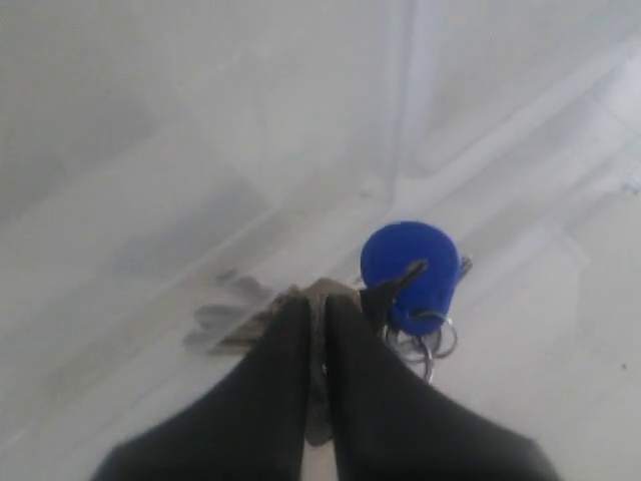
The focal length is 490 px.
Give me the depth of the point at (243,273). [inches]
10.2
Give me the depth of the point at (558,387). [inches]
8.5
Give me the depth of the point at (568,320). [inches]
9.0
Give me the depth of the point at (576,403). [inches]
8.4
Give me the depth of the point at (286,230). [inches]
10.6
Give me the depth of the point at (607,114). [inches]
11.1
